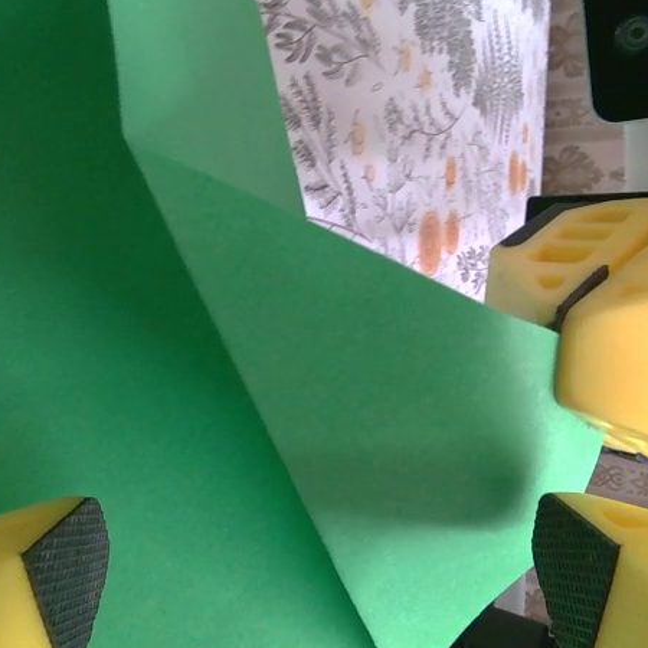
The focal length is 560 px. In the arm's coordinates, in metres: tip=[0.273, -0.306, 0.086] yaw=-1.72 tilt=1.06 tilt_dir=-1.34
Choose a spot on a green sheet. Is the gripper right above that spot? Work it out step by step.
Green sheet: pixel (49, 360)
Going straight down, the gripper lands at: (91, 457)
Gap right in the picture ≈ -0.005 m
Gap up in the picture ≈ 0.022 m
Picture right, in the arm's axes = (cos(yaw), sin(yaw)) = (cos(-1.72), sin(-1.72)) = (-0.149, -0.989)
Picture up, in the arm's axes = (-sin(yaw), cos(yaw)) = (0.989, -0.149)
Move = gap right × picture right + gap up × picture up = -0.005 × (-0.149, -0.989) + 0.022 × (0.989, -0.149) = (0.023, 0.002) m
New position = tip + move = (0.273, -0.306) + (0.023, 0.002) = (0.296, -0.304) m
Length of the move = √(0.023² + 0.002²) = 0.023 m
Lined up (within 0.02 m)? 0.023 ≥ 0.02, so no
